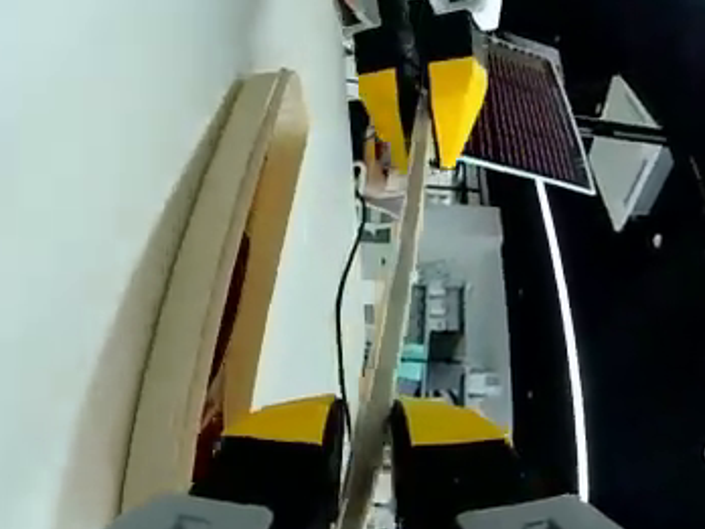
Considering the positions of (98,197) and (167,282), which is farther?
(167,282)

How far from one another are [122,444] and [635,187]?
3284mm

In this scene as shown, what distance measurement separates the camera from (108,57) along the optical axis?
0.091 metres

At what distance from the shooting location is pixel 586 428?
3.323 meters

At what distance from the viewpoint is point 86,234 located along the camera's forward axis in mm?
96

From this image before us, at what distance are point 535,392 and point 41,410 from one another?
5554 mm

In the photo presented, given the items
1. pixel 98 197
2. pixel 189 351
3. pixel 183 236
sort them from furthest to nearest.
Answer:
1. pixel 183 236
2. pixel 189 351
3. pixel 98 197

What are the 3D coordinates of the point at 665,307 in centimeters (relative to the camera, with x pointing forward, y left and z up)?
(258.1, -233.1, -41.1)

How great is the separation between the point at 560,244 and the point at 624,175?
4.616 feet

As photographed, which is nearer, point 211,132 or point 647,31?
point 211,132

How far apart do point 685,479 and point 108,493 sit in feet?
11.168

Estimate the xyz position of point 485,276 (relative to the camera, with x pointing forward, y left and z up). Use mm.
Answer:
(5663, -1807, -194)

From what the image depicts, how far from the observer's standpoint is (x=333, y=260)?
0.508m

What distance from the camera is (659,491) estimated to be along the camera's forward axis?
2.288 metres

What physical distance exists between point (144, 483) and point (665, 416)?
11.540 feet

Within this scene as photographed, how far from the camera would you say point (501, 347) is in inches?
208.71

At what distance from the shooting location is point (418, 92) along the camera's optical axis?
18.2 cm

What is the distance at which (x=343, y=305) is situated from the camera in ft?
2.081

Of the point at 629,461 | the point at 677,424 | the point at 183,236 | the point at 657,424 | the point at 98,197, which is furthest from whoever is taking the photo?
the point at 629,461

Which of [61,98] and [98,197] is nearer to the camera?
[61,98]

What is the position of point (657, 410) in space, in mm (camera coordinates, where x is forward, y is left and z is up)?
(2540, -2297, -1226)

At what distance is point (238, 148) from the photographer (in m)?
0.168

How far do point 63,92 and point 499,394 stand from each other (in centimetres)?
560.5
